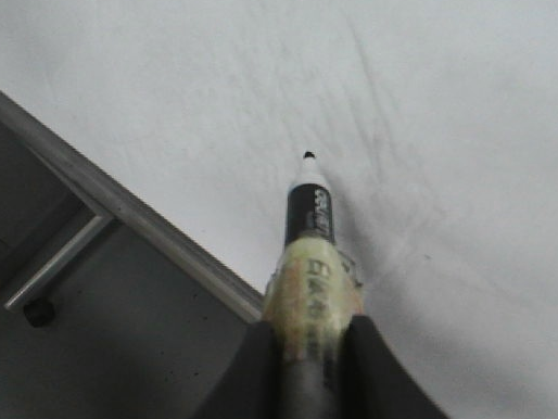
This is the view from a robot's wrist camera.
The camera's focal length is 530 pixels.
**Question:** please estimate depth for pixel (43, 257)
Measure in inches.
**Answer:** I'd estimate 53.0 inches.

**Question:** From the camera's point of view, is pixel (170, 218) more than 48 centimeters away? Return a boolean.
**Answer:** false

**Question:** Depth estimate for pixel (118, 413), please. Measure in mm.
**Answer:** 1123 millimeters or so.

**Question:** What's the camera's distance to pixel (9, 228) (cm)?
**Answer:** Estimated at 127.9 centimeters.

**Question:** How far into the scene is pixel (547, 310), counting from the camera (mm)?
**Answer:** Its depth is about 179 millimeters.

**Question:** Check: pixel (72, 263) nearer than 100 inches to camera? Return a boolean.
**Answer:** true

